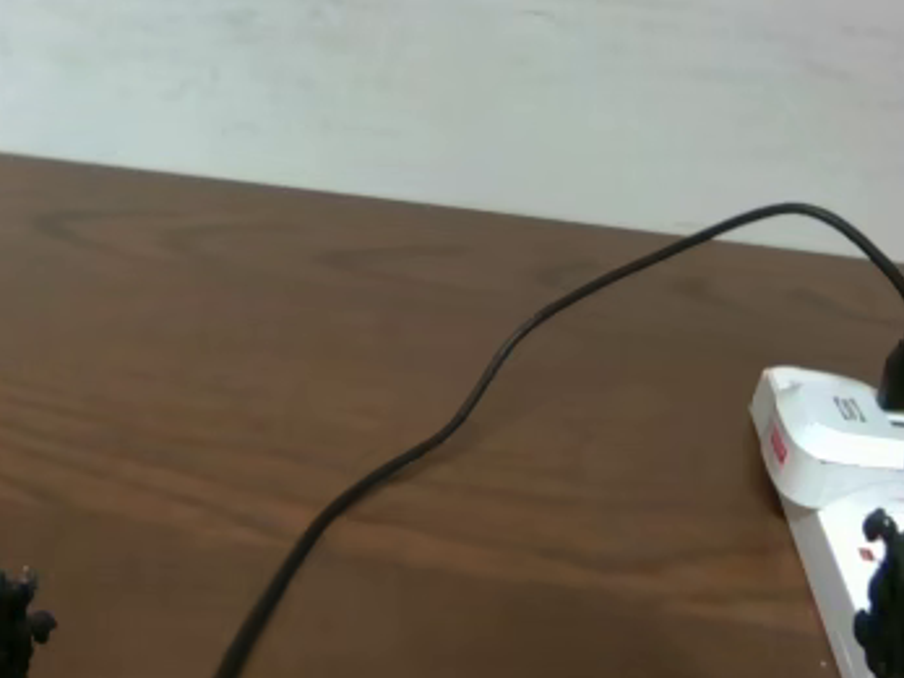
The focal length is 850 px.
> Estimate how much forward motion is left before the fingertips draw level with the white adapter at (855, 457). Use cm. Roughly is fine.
19
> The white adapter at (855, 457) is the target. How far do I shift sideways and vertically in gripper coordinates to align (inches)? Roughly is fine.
6 right, 4 down
